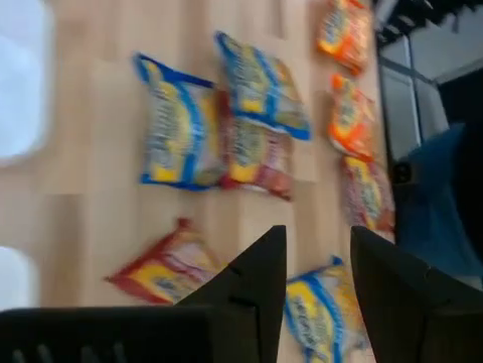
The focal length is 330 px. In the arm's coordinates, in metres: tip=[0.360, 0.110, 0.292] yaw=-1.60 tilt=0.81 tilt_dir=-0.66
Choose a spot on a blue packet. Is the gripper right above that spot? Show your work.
Blue packet: pixel (183, 150)
Going straight down, the gripper lands at: (163, 265)
Gap right in the picture ≈ 0.007 m
Gap up in the picture ≈ 0.117 m
Picture right, in the arm's axes = (cos(yaw), sin(yaw)) = (cos(-1.60), sin(-1.60)) = (-0.029, -1.000)
Picture up, in the arm's axes = (-sin(yaw), cos(yaw)) = (1.000, -0.029)
Move = gap right × picture right + gap up × picture up = 0.007 × (-0.029, -1.000) + 0.117 × (1.000, -0.029) = (0.117, -0.010) m
New position = tip + move = (0.360, 0.110) + (0.117, -0.010) = (0.477, 0.100) m
Length of the move = √(0.117² + (-0.010)²) = 0.117 m
Lined up (within 0.02 m)? 0.117 ≥ 0.02, so no
